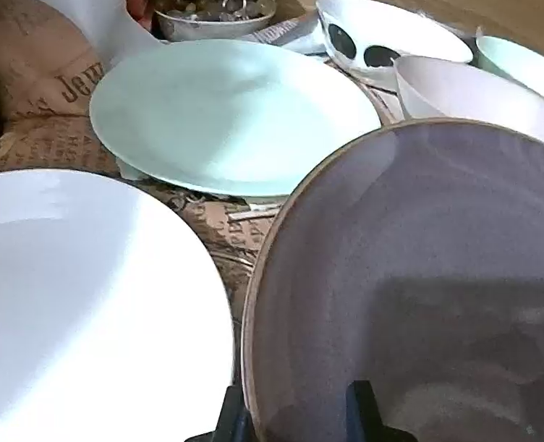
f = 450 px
| the point at 214,148 range from camera | 259 mm |
| depth margin the point at 80,323 over the point at 385,376 | 23 mm |
| depth separation the point at 500,134 to the point at 264,95 | 145 mm |
